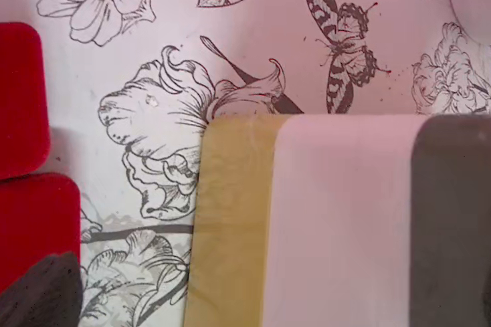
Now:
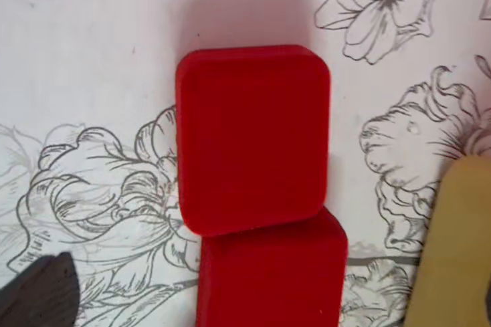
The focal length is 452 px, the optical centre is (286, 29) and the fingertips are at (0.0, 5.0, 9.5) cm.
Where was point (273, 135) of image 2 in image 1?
out of view
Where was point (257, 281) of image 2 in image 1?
out of view
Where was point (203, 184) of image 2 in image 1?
out of view
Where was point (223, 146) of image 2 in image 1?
out of view
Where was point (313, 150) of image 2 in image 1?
[33, 106]
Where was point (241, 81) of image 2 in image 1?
out of view
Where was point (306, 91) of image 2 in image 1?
[22, 54]
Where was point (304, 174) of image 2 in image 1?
[26, 128]
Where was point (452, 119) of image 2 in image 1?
[189, 91]
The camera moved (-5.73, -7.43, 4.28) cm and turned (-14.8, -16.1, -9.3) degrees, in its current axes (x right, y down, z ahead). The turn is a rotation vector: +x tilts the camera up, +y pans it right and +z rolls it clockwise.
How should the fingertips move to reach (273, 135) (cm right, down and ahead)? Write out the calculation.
In image 1: out of view, so can't triangulate
Depth by eye ≈ 15.5 cm
Right of the camera ≈ -0.5 cm
Down from the camera ≈ 3.4 cm
From the fingertips = (right, down, depth) − fingertips = (-0.5, 3.4, 15.5) − (0.0, 5.0, 9.5) = (-0.5, -1.6, 6.0) cm
Is that point where the fingertips would close? no
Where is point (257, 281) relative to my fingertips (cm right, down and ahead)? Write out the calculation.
In image 1: out of view, so can't triangulate
Depth by eye ≈ 16.2 cm
Right of the camera ≈ -1.0 cm
Down from the camera ≈ 8.5 cm
From the fingertips = (right, down, depth) − fingertips = (-1.0, 8.5, 16.2) − (0.0, 5.0, 9.5) = (-1.0, 3.5, 6.7) cm
Is that point where the fingertips would close? no
